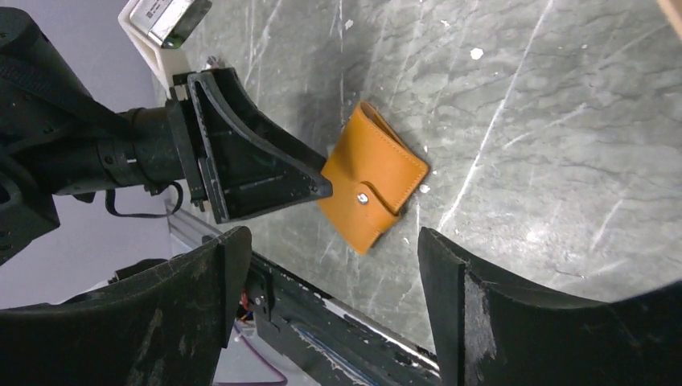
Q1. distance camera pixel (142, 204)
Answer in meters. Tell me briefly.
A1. The distance between the lens and pixel (142, 204) is 0.688 meters.

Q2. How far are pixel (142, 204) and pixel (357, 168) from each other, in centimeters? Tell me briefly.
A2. distance from pixel (142, 204) to pixel (357, 168) is roughly 58.5 centimeters

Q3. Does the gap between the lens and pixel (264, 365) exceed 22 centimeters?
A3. yes

